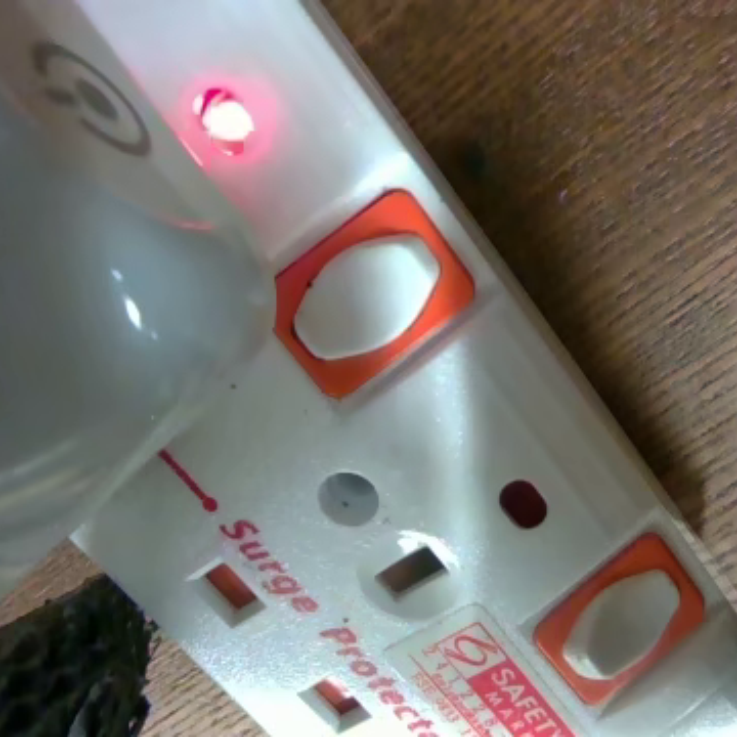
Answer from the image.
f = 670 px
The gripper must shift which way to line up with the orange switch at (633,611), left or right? Right.
